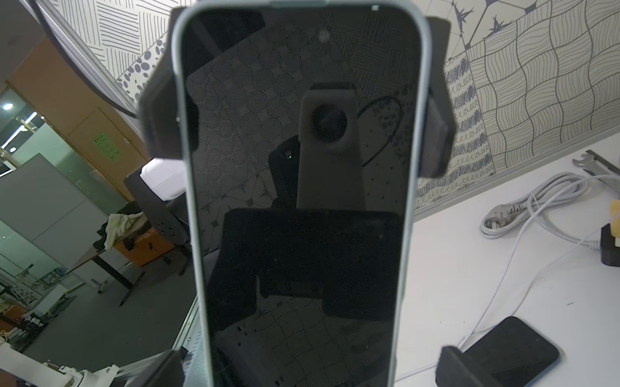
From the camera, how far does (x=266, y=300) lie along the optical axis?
10.0 centimetres

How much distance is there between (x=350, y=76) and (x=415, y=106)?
2.1 cm

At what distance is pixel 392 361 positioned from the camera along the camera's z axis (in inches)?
4.03

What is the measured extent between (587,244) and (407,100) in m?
0.52

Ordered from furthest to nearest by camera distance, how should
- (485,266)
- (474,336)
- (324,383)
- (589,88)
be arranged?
(589,88) > (485,266) > (474,336) > (324,383)

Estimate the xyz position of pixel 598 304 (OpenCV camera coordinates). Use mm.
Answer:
(380, 137, 358)

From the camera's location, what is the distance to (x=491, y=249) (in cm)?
49.6

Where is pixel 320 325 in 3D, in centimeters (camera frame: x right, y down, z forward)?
(0.4, 4.6, 10.1)

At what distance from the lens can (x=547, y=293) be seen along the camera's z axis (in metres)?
0.40

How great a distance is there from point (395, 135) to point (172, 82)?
6.8cm

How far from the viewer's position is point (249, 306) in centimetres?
10.1

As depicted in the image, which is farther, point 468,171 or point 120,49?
point 468,171

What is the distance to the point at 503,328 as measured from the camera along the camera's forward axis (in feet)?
1.27

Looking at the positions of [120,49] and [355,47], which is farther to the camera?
[120,49]

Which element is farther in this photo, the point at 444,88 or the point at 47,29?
the point at 47,29

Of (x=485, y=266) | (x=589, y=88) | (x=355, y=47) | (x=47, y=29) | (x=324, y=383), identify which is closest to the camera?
(x=355, y=47)

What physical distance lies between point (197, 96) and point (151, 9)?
0.63m

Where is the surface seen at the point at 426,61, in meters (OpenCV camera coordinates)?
(0.033, -0.034, 0.079)

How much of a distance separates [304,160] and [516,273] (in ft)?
1.66

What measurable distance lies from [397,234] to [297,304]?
0.04m

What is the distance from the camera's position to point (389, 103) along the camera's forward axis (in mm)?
83

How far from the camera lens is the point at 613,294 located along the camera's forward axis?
0.36 meters

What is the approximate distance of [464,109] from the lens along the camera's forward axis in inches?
24.31
